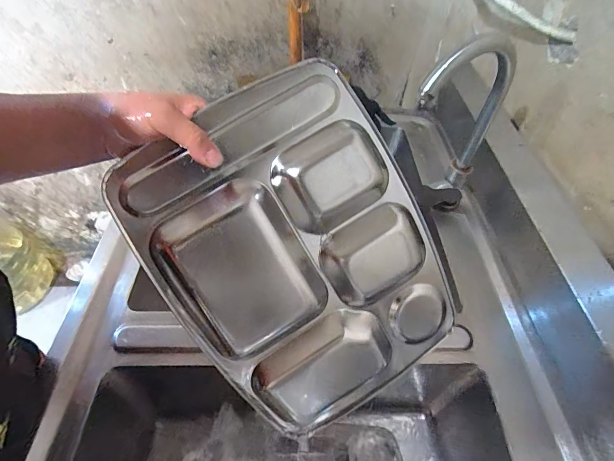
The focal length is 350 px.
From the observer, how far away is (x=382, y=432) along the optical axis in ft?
2.057

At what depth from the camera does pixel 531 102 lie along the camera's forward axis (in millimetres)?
609

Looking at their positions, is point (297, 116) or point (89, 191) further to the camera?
point (89, 191)

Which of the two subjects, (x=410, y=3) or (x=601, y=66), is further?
(x=410, y=3)

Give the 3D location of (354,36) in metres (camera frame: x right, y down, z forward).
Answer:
(0.120, -0.478, 0.862)

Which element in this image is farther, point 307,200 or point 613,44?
point 613,44

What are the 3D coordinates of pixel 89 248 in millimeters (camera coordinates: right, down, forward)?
(-862, 72, 1443)

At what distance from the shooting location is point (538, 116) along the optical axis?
59.6 cm

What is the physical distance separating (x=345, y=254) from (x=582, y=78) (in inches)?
18.44

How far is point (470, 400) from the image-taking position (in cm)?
60.8

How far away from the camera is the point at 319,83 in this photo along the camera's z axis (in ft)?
1.077

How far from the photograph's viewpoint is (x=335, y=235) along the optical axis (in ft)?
1.191

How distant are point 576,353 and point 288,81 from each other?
531 millimetres

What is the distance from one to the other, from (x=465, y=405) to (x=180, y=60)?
3.239ft

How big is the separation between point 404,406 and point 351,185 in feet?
1.675

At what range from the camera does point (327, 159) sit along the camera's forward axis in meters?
0.329

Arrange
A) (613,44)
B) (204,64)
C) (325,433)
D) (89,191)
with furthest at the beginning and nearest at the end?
(89,191) > (204,64) > (325,433) > (613,44)

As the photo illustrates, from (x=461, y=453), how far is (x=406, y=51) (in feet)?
2.870

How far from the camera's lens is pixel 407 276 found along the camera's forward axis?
377 millimetres

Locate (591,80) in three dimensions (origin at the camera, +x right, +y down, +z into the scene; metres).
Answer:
(0.409, -0.216, 0.487)

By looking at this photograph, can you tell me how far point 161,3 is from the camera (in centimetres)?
79.8

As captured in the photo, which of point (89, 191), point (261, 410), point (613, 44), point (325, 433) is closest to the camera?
point (261, 410)

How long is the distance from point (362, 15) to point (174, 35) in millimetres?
447
